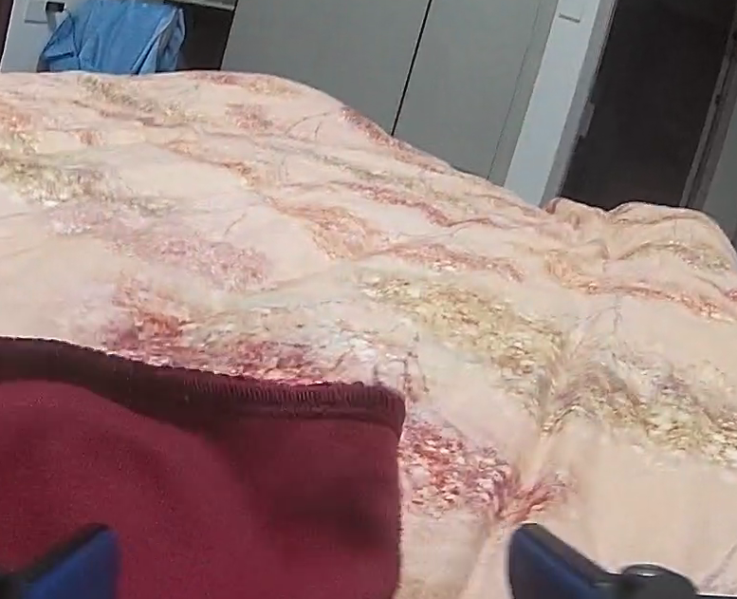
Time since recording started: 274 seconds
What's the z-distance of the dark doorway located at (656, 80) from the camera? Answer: 3.83 m
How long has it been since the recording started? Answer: It has been 274 seconds since the recording started.
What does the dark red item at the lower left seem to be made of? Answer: Soft woven or knitted fabric
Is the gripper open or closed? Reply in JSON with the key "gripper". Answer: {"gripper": "open"}
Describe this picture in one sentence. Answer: A gripper's two blue and black fingers are in front of a bed with a peach patterned cover and a dark red cloth lying on it, with grey cabinet doors and a dark doorway behind.
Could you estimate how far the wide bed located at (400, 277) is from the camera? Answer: 0.52 m
